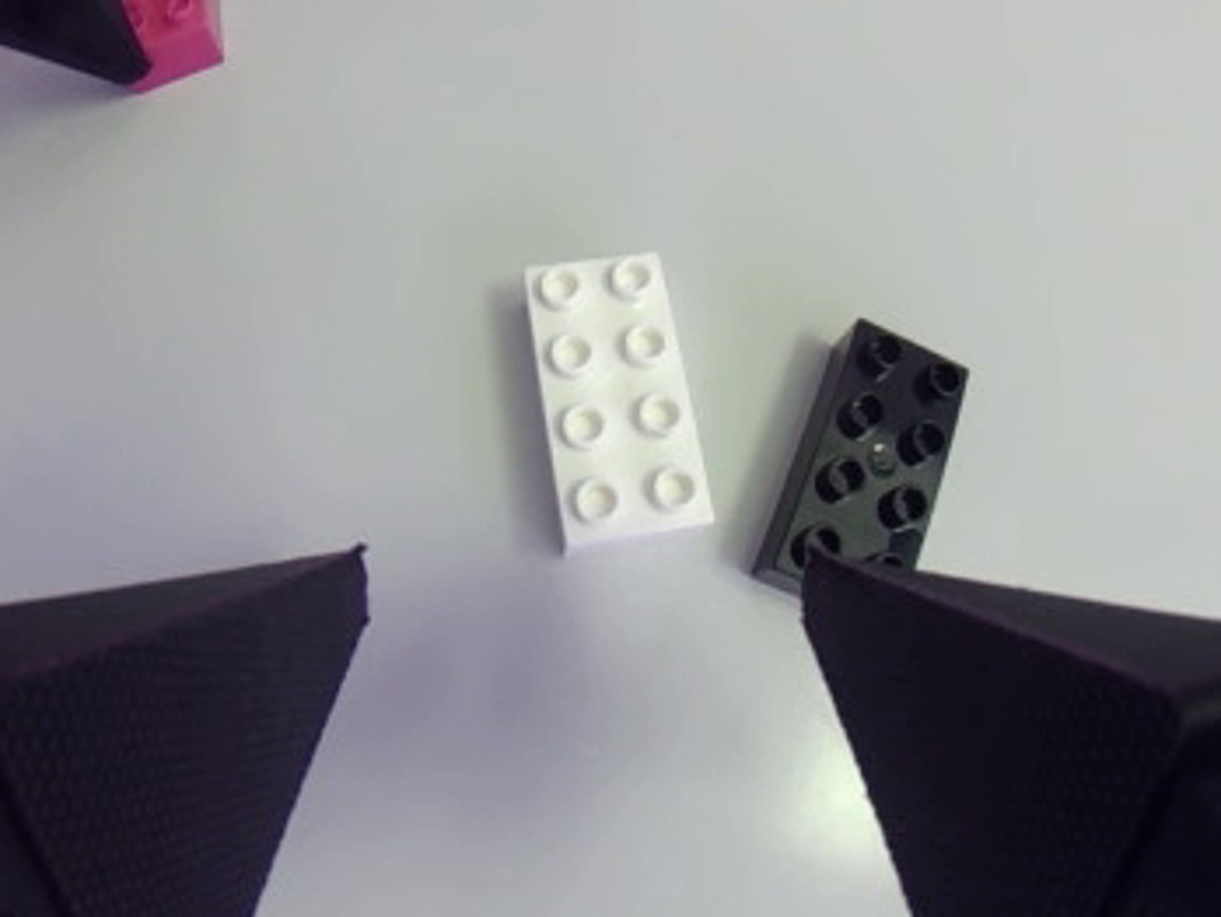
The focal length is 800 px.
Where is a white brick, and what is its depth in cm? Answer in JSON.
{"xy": [627, 404], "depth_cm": 16.8}
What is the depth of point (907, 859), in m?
0.08
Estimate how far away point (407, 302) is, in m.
0.19
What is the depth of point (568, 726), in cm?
16.2
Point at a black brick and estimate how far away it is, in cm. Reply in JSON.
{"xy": [883, 453], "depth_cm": 16.7}
